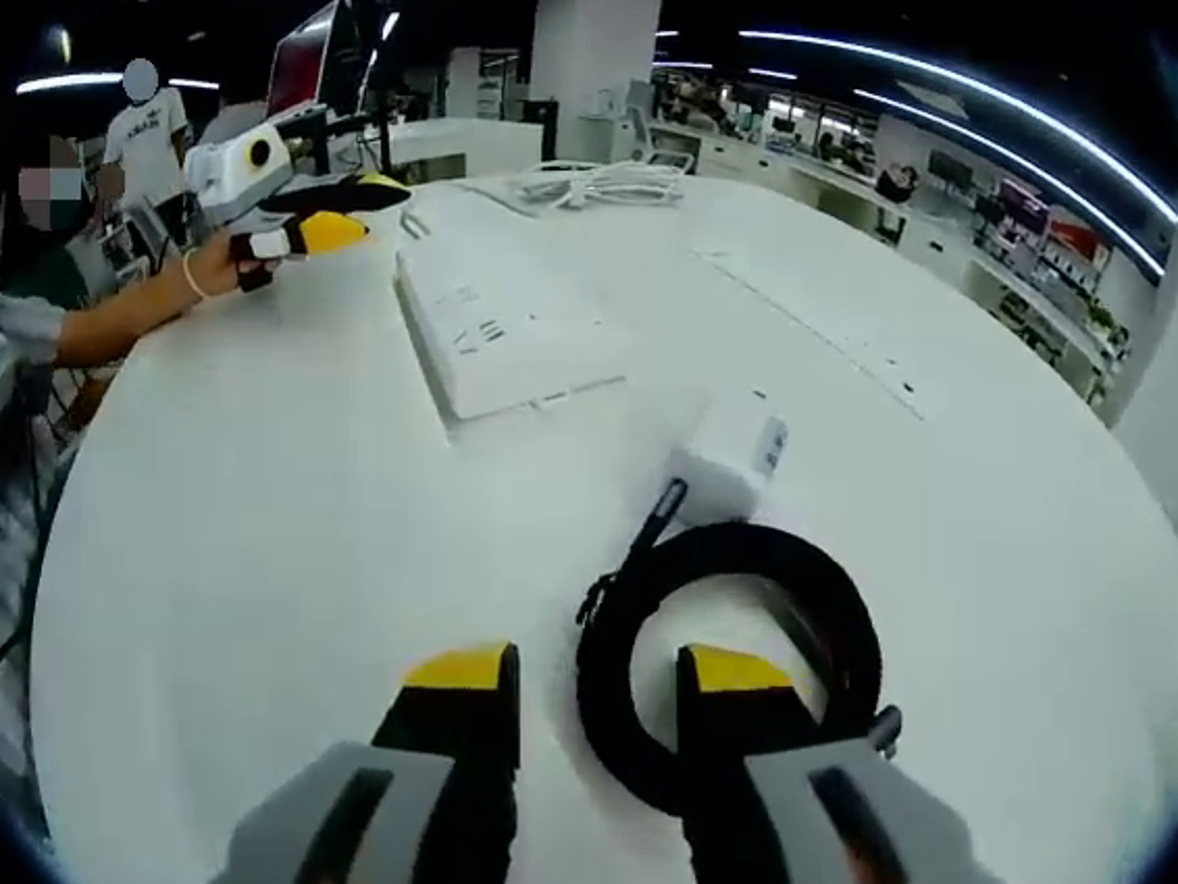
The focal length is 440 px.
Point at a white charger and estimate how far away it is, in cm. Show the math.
Position in the image: (729, 460)
Edges: (688, 441), (768, 481)
Size in pixels = √((768 - 688)² + (481 - 441)²) = 89 px
Real size ≈ 3.1 cm
Distance = focal length × real size / size in pixels = 440 × 3.1 / 89 = 15.3 cm
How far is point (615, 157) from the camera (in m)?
3.038
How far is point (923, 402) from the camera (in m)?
0.271
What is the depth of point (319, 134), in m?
0.636
